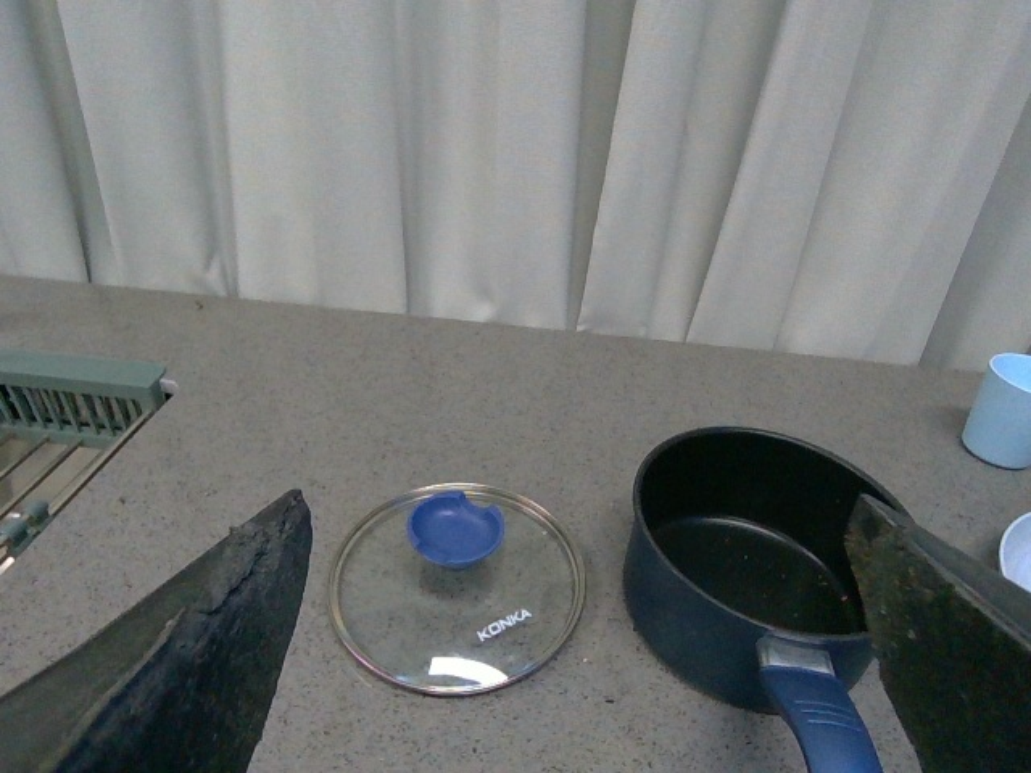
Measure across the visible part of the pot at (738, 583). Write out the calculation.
Physical span ≈ 17.7 cm
Edges: (748, 710), (772, 434)
Span in pixels = √((772 − 748)² + (710 − 434)²) = 277 px
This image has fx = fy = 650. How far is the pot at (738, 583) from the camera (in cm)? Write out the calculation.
Distance = focal length × physical span ÷ span in pixels = 650 × 17.7 ÷ 277 = 41.5 cm
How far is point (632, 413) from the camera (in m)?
0.617
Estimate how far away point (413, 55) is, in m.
0.608
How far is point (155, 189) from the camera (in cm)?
69.9
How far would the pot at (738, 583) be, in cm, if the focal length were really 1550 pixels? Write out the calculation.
Distance = focal length × physical span ÷ span in pixels = 1550 × 17.7 ÷ 277 = 99.0 cm
